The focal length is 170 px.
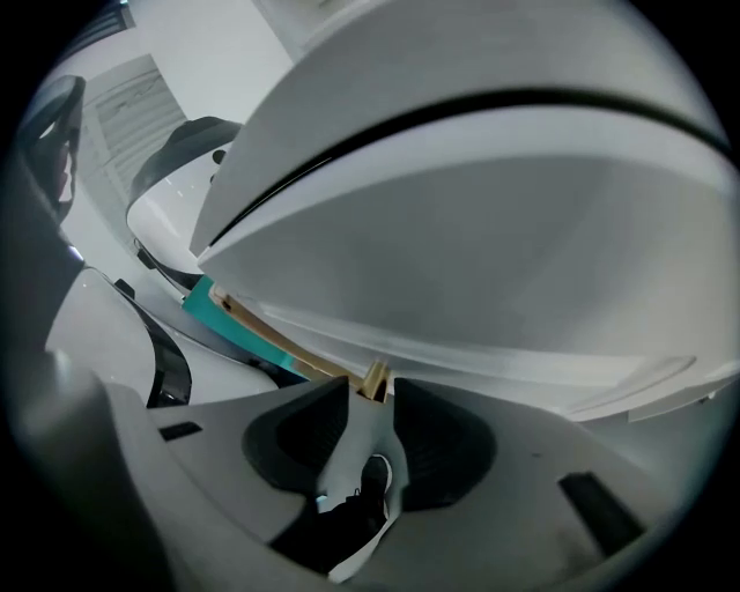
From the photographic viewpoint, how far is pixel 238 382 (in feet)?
1.49

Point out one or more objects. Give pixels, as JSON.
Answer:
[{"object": "wide white desk panel", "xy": [487, 230]}]

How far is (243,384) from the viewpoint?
46.6 centimetres

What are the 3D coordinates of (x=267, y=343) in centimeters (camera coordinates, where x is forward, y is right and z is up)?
(41.9, -28.1, -14.2)

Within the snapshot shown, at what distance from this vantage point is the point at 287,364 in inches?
19.32

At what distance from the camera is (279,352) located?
458mm

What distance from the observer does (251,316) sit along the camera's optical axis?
0.23 metres

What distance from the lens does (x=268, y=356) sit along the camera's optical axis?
16.93 inches

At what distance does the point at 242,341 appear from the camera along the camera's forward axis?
1.172 feet

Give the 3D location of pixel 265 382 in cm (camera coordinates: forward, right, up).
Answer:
(56.9, -41.2, -35.2)

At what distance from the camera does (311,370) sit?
509 mm
